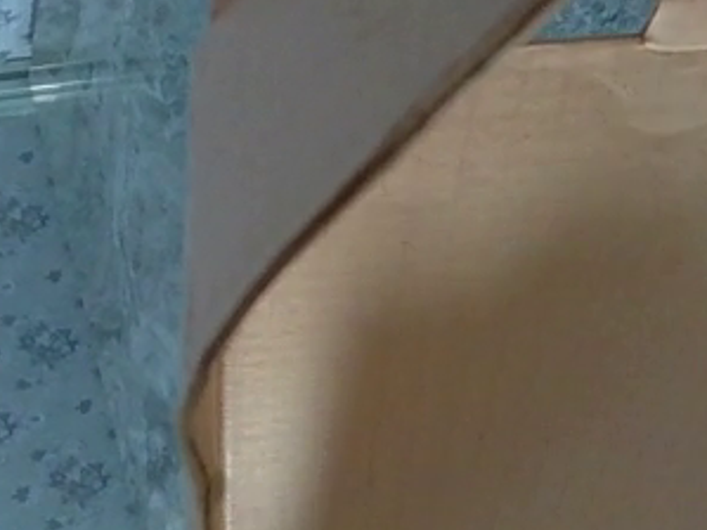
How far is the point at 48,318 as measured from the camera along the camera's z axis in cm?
75.4

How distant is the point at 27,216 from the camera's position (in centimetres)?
77.8

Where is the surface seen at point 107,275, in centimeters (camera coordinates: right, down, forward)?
(-17.0, 0.7, 62.3)

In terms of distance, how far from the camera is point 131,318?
0.59 metres

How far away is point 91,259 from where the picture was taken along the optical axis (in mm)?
663

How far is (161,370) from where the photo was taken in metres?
0.53

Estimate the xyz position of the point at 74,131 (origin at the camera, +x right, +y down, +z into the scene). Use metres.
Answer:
(-0.198, -0.095, 0.634)

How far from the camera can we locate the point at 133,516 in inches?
27.99

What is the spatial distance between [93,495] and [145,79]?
0.39 metres

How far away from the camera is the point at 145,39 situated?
452 mm

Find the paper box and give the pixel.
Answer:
[547, 282]

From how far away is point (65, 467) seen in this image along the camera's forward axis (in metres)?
0.72
